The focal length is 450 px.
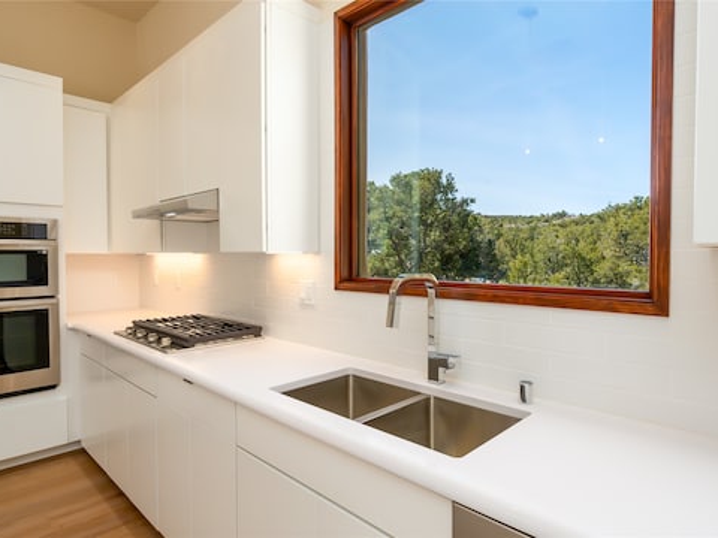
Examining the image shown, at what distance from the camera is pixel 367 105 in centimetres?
201

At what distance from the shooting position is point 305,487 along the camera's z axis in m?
1.20

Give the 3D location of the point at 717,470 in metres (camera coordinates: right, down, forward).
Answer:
(0.74, 0.42, 0.95)

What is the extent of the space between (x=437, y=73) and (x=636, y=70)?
0.71m

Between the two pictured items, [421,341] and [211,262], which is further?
[211,262]

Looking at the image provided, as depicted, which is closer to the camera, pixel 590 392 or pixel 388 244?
pixel 590 392

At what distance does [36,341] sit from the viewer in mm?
2653

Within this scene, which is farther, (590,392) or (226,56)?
(226,56)

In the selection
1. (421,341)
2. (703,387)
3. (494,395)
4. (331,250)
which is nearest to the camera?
(703,387)

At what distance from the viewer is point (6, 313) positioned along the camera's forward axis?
2530mm

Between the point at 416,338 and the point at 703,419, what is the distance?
0.86 meters

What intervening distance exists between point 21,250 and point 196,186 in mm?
1257

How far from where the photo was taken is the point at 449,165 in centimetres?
174

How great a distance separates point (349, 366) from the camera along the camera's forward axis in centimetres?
177

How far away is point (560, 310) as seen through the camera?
1.35 metres

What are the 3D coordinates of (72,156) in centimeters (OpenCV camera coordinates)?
(-189, -75, 295)

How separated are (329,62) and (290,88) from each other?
23cm

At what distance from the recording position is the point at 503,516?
814mm

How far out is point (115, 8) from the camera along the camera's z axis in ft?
11.3

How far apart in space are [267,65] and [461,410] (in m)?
1.50

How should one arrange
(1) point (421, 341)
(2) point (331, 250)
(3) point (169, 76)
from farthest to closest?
(3) point (169, 76)
(2) point (331, 250)
(1) point (421, 341)

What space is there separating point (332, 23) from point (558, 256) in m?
1.37

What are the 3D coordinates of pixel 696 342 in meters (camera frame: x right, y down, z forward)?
(0.82, 0.18, 1.12)
